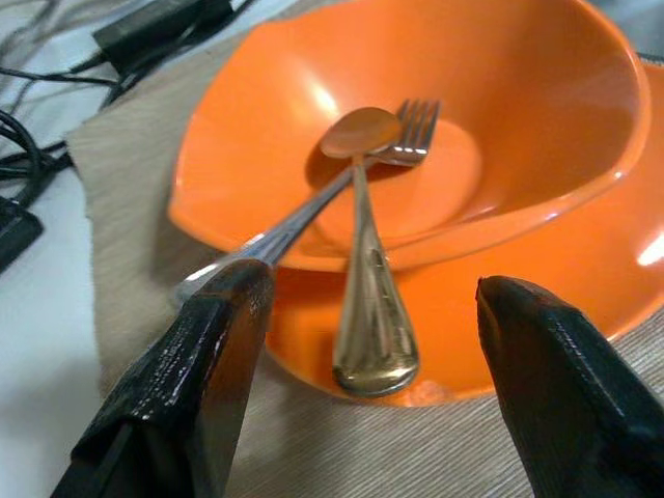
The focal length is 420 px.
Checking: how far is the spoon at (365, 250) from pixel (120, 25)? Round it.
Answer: 38 cm
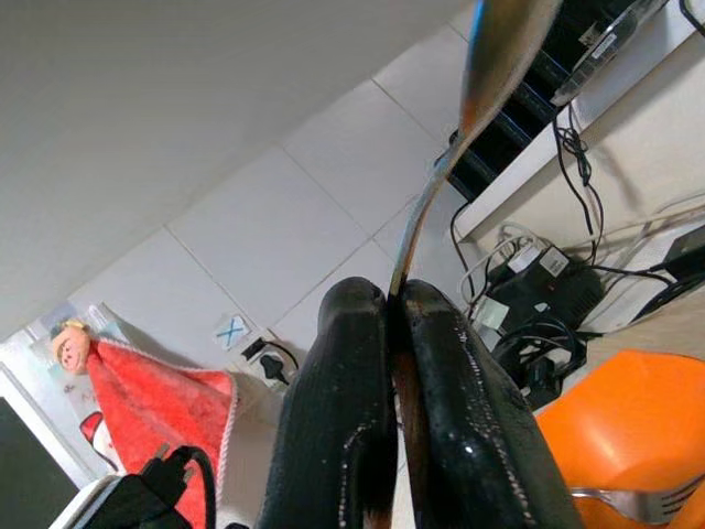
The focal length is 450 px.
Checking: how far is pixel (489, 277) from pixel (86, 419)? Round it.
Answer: 75 cm
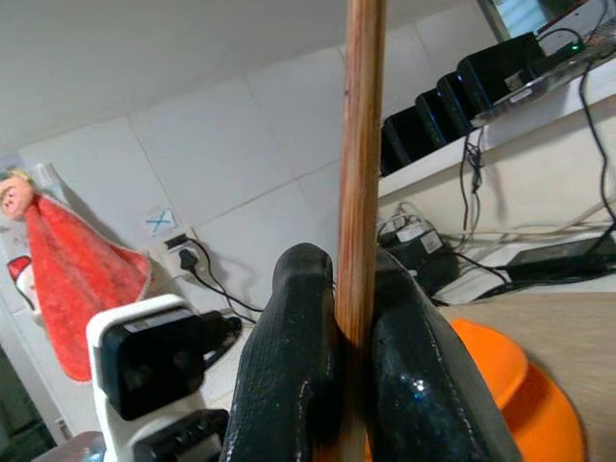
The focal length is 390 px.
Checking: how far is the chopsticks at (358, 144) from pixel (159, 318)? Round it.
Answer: 17 cm
